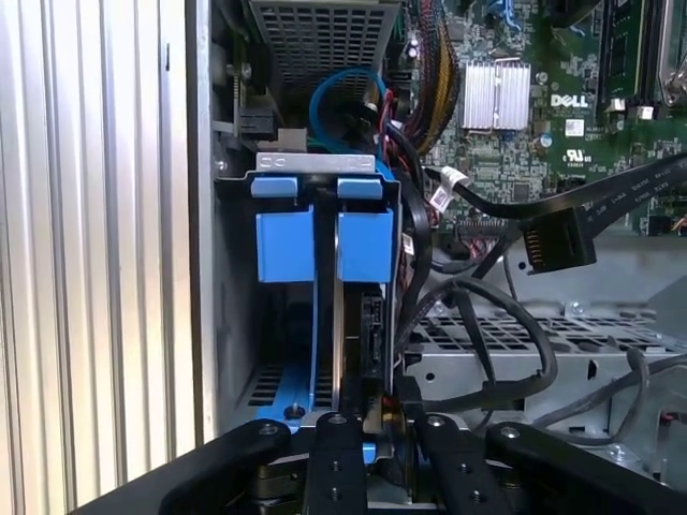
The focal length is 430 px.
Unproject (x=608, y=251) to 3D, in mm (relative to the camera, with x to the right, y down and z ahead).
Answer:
(197, -8, 314)

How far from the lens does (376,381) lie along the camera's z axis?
167 mm

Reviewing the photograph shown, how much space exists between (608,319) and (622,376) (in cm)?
10.0

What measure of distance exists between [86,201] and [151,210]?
0.154 feet

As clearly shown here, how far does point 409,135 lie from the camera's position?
233mm

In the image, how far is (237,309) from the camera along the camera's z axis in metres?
0.20

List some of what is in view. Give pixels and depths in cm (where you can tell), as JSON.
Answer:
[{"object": "disk", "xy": [361, 344], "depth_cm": 16.8}, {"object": "black flat wire connector", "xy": [553, 241]}]

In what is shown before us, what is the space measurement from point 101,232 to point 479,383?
0.28 metres

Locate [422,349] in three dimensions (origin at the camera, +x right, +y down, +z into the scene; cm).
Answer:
(4.3, 4.8, 23.2)

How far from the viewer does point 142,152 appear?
0.30 meters

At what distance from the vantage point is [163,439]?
0.33 metres

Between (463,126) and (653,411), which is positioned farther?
(463,126)

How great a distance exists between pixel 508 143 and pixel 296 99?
6.03 inches

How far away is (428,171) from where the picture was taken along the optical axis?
0.753 feet

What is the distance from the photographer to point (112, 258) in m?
0.31

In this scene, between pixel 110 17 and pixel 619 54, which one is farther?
pixel 110 17

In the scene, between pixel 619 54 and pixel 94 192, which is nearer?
pixel 619 54

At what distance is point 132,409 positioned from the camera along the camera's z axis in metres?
0.32
